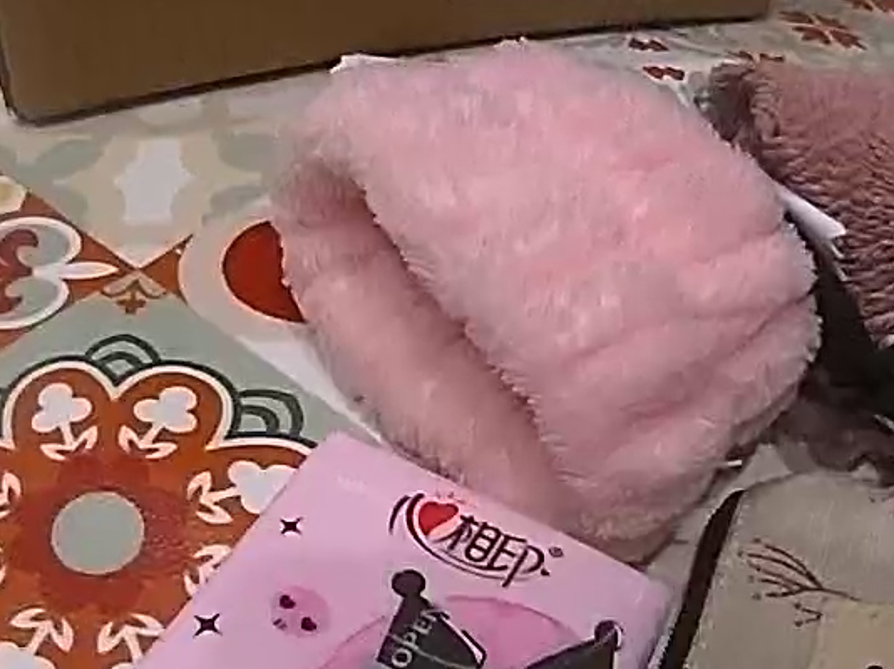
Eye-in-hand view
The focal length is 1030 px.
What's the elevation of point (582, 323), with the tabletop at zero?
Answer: 1.8 in
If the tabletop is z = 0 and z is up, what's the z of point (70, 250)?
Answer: 0.0 in
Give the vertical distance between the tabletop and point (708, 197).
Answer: 2.0 in
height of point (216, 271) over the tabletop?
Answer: 0.0 in
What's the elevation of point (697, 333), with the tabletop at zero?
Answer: 1.7 in
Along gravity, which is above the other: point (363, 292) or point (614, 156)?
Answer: Point (614, 156)
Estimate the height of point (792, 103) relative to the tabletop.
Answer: 2.3 in
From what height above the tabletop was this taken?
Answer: 5.1 in
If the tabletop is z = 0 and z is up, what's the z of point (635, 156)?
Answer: 2.1 in
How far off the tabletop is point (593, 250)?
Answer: 2.0 in
